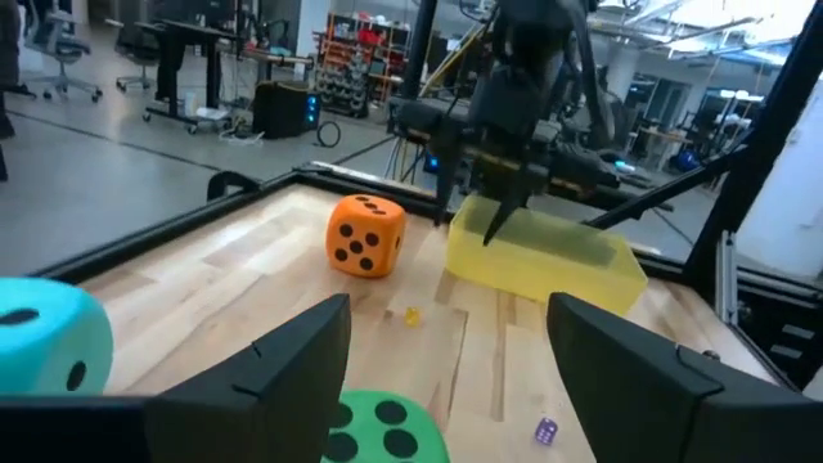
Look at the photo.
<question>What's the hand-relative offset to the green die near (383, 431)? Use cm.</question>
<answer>To touch the green die near (383, 431), the robot must shift its gripper 2.6 cm left, 10.7 cm down and 6.5 cm forward.</answer>
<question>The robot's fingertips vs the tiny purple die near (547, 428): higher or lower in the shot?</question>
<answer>The robot's fingertips are higher in the shot.</answer>
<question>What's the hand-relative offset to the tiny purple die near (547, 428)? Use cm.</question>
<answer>To touch the tiny purple die near (547, 428), the robot must shift its gripper 9.3 cm right, 19.8 cm down and 15.7 cm forward.</answer>
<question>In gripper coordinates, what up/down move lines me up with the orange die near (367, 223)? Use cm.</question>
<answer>The gripper's vertical error to the orange die near (367, 223), expressed in its own frame, is 9.7 cm down.</answer>
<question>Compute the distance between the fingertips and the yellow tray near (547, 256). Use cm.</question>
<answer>Measured from the fingertips, the yellow tray near (547, 256) is 43.8 cm away.</answer>
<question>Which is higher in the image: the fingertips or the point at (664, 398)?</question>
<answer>The fingertips are higher in the image.</answer>
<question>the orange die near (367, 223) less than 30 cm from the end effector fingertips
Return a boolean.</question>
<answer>False</answer>
